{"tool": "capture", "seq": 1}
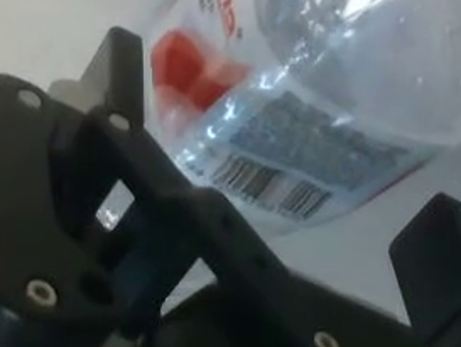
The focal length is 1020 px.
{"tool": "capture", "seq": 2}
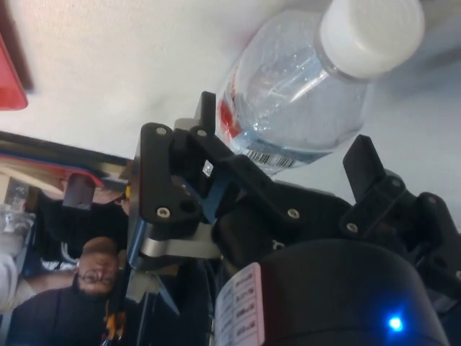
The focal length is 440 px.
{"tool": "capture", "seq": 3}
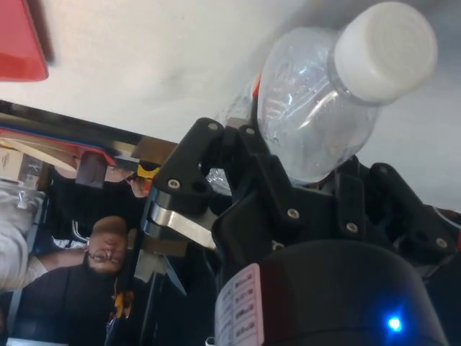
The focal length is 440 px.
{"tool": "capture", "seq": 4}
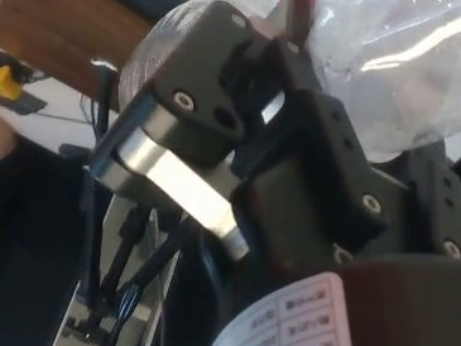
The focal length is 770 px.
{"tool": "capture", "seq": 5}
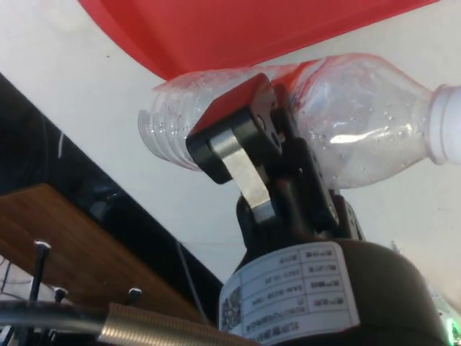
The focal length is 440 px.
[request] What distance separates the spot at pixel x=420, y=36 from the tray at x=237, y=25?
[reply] 182mm
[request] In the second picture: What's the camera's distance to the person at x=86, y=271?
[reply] 1906mm
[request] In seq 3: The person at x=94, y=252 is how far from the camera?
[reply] 1940mm
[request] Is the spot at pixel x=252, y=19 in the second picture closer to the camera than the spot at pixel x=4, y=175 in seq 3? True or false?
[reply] True
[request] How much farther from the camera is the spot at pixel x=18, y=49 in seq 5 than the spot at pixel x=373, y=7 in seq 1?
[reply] 346mm
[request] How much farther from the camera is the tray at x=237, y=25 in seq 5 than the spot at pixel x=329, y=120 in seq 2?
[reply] 271mm
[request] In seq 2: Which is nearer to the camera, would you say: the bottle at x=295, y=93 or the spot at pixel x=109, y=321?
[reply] The bottle at x=295, y=93
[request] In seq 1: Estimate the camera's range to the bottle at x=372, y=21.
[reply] 204mm
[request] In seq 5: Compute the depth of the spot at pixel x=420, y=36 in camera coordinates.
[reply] 433mm
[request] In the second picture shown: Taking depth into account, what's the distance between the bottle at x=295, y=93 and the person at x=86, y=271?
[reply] 1891mm
